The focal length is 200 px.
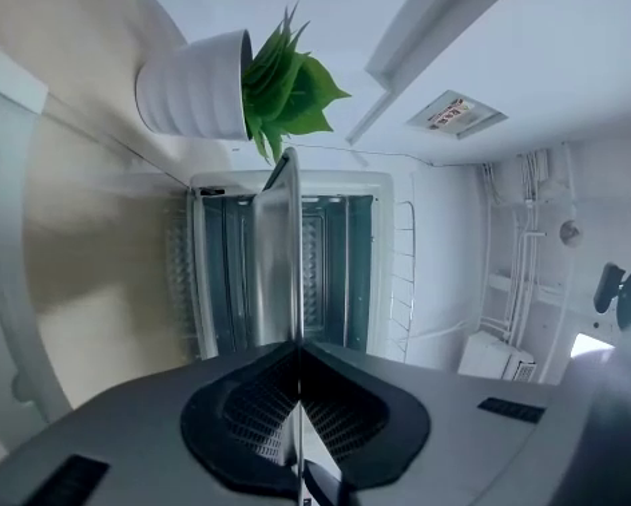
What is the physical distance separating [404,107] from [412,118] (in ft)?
0.685

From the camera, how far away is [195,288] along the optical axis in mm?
224

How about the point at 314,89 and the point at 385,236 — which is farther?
the point at 385,236

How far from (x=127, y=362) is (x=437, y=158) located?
2.320 meters

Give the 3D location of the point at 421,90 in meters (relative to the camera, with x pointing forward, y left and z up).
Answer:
(0.765, -0.544, 0.790)

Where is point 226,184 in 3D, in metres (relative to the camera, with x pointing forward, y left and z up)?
(0.210, 0.102, 0.079)

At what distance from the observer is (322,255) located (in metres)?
0.497

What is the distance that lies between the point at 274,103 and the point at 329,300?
45.1 cm

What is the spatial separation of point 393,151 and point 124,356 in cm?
199.1

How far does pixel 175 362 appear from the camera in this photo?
0.183 m

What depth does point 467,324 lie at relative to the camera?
6.771 feet

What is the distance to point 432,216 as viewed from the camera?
1.842 metres

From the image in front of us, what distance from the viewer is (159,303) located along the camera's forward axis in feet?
0.556

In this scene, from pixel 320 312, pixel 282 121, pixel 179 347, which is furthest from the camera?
pixel 320 312

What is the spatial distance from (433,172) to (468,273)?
3.855 feet

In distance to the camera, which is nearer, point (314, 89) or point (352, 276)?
point (314, 89)

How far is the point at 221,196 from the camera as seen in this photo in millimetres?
218

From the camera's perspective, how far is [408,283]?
73.78 inches

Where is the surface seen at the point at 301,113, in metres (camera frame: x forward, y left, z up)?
(0.148, 0.010, 0.119)

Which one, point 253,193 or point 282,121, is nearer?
point 282,121

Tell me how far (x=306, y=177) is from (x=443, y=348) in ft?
8.684

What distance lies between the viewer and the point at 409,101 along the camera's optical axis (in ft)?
2.852

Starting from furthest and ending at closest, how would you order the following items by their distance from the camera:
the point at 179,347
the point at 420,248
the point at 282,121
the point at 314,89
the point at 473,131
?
the point at 420,248
the point at 473,131
the point at 179,347
the point at 282,121
the point at 314,89
